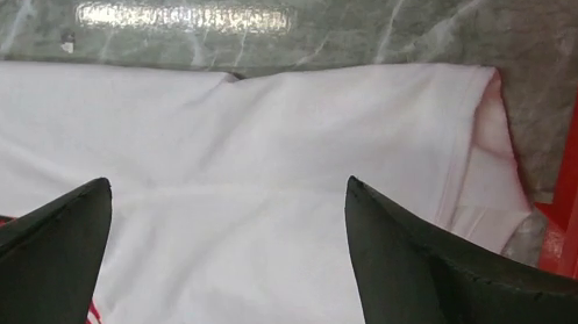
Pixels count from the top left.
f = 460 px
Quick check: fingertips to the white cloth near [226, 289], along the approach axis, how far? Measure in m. approximately 0.035 m
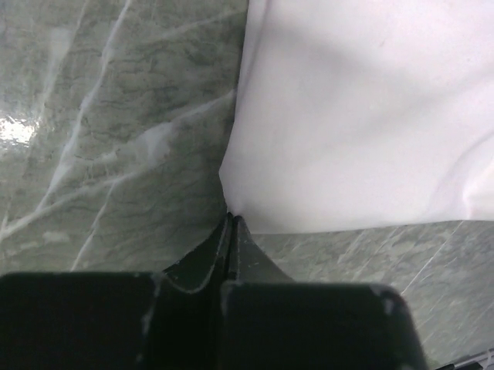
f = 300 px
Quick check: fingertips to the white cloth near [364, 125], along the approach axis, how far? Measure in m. approximately 0.036 m
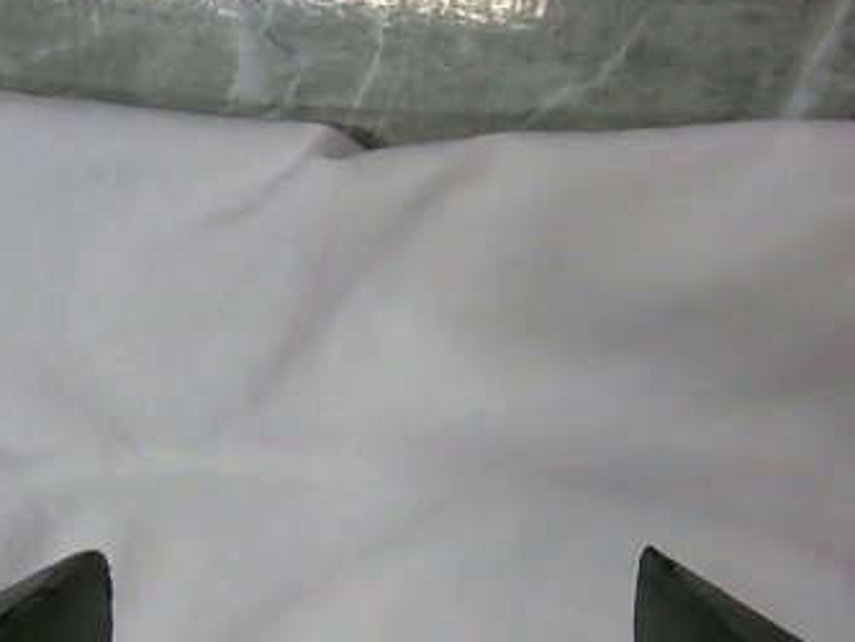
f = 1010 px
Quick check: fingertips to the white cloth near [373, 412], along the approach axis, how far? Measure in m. approximately 0.067 m
